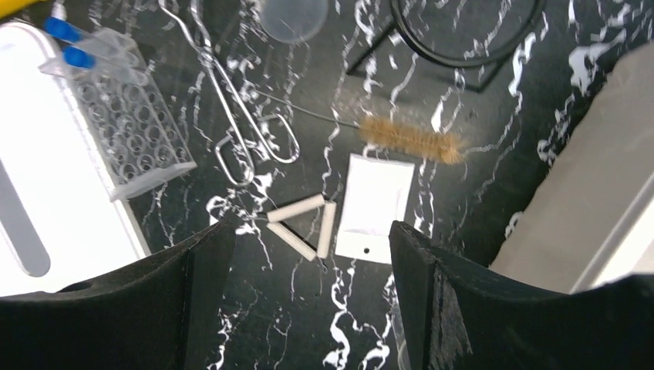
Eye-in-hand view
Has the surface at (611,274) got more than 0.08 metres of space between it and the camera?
yes
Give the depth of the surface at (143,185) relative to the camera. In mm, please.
Roughly 307 millimetres from the viewpoint.
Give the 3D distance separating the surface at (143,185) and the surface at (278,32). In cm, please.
18.7 centimetres
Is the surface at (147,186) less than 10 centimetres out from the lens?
no
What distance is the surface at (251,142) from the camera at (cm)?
About 31.8 centimetres.
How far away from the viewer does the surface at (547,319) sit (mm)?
Depth: 48 millimetres.
